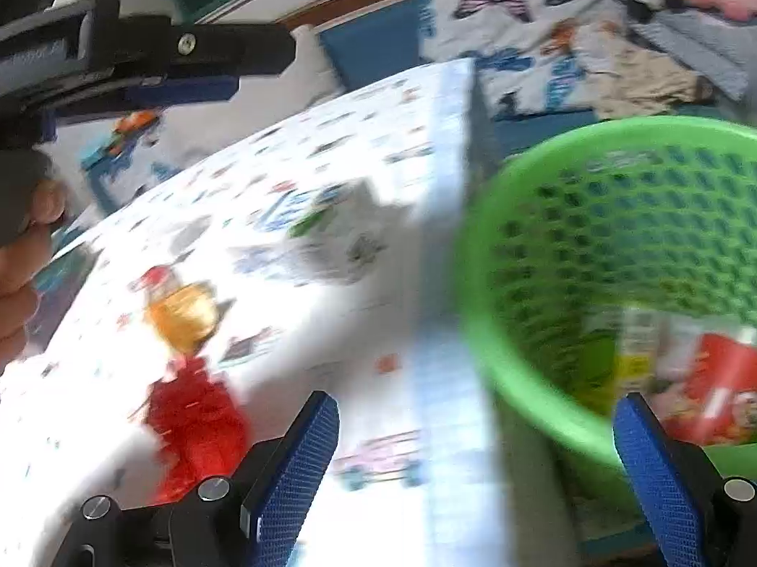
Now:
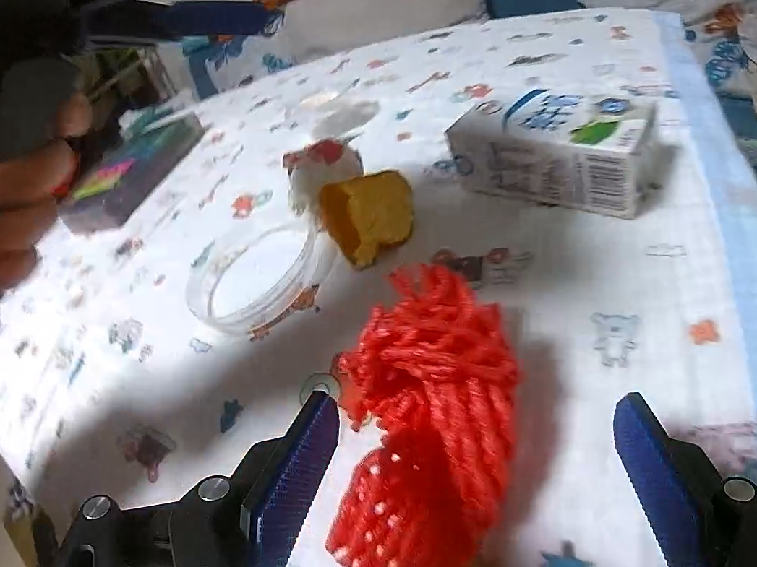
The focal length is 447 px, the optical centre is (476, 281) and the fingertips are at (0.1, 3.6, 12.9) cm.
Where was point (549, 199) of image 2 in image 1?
[301, 280]
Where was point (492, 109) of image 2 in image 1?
[255, 218]
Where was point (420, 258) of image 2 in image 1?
[217, 346]
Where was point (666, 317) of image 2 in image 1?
[362, 358]
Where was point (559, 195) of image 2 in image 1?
[305, 275]
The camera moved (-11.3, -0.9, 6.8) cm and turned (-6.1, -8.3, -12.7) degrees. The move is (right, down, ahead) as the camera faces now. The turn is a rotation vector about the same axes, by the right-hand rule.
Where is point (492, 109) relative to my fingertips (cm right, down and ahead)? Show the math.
In image 1: (255, 218)
Lens distortion: too large to triangulate
Depth: about 24.9 cm
Right of the camera: about 1.0 cm
Down from the camera: about -10.1 cm
From the fingertips = (right, down, depth) - fingertips = (1.0, -10.1, 24.9) - (0.1, 3.6, 12.9) = (0.9, -13.7, 12.0) cm
Would the fingertips close on that exact spot? no
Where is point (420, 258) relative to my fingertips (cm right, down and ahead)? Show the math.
In image 1: (217, 346)
Lens distortion: too large to triangulate
Depth: about 23.7 cm
Right of the camera = (x - centre x) * depth / focal length = (420 - 476) * 23.7 / 447 = -3.0 cm
Down from the camera = (y - centre y) * depth / focal length = (258 - 281) * 23.7 / 447 = -1.2 cm
From the fingertips = (right, down, depth) - fingertips = (-3.0, -1.2, 23.7) - (0.1, 3.6, 12.9) = (-3.1, -4.8, 10.8) cm
Would the fingertips close on that exact spot? no
